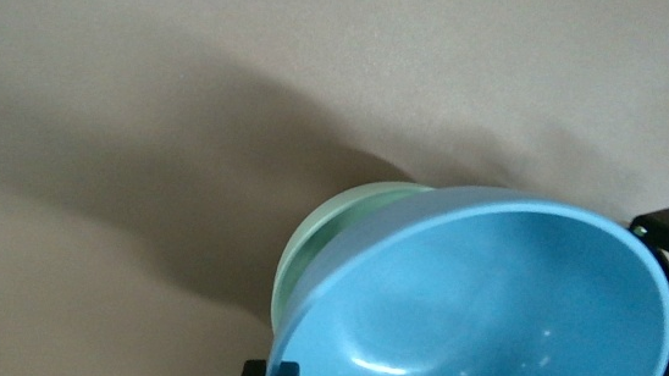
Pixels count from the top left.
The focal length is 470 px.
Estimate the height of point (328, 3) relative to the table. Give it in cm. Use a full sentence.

Measured up from the table, point (328, 3) is at 0.0 centimetres.

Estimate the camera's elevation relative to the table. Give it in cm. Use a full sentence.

The camera is 26.1 centimetres above the table.

